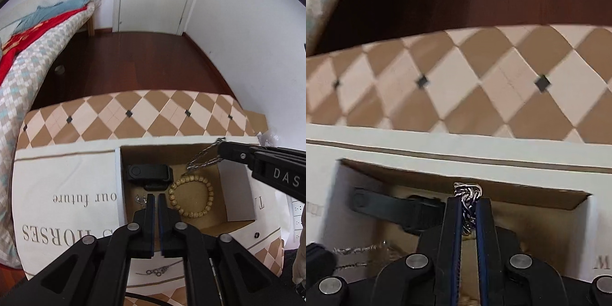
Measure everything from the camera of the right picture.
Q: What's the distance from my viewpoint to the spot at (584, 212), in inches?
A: Approx. 6.0 in
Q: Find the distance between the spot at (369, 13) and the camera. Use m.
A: Approx. 1.016 m
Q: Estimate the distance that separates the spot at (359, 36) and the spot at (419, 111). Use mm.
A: Approx. 902 mm
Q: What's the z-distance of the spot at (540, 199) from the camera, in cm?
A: Approx. 17.8 cm
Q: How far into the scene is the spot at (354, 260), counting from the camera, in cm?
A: Approx. 22.0 cm
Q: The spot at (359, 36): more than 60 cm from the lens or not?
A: Yep
